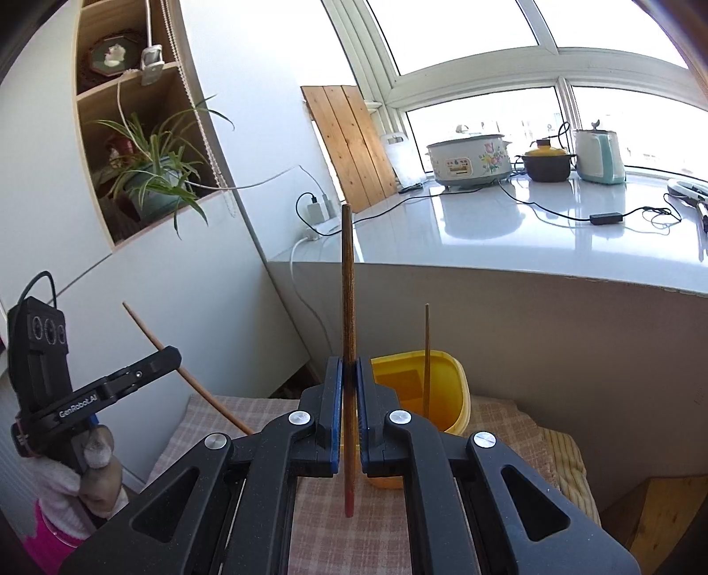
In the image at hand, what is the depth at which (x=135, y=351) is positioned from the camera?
42.9 cm

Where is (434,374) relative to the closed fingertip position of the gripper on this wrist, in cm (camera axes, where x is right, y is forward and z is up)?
(9.1, 14.8, -5.0)

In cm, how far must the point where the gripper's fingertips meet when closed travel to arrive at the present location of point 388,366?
17.5

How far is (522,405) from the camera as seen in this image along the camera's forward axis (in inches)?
13.33

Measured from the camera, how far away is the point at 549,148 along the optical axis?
1.722ft

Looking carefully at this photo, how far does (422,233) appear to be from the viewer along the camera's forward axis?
470 mm

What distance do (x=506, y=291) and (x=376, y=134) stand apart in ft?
2.625

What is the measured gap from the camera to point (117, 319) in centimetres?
39.8

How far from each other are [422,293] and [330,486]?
29.8 cm

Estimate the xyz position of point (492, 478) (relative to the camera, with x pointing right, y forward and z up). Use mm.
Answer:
(36, 50, -46)

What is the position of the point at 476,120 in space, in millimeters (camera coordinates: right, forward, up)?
(468, 777, 642)

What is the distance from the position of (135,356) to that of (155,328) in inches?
3.08

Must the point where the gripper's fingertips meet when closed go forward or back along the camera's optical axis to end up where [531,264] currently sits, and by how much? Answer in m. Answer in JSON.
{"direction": "forward", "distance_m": 0.138}

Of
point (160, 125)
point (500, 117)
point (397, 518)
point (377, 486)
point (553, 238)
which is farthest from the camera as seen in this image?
point (500, 117)

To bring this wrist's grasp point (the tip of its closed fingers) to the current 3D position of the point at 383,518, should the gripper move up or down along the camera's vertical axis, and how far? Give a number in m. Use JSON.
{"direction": "down", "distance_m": 0.226}

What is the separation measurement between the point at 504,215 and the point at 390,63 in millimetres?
841

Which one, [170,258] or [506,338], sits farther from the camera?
[170,258]

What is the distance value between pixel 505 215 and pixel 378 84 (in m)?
0.836

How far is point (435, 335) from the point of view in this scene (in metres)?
0.397

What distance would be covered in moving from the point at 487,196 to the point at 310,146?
0.490 meters

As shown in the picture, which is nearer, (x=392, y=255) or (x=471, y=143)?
(x=392, y=255)

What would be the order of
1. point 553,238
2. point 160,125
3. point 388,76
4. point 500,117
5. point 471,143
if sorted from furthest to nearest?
1. point 388,76
2. point 500,117
3. point 471,143
4. point 160,125
5. point 553,238

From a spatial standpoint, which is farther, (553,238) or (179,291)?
(179,291)

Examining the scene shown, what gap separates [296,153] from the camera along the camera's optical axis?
65.5cm

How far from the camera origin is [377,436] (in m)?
0.073

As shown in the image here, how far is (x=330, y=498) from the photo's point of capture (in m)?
0.280

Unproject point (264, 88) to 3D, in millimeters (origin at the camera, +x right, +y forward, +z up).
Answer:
(-225, 543, 543)
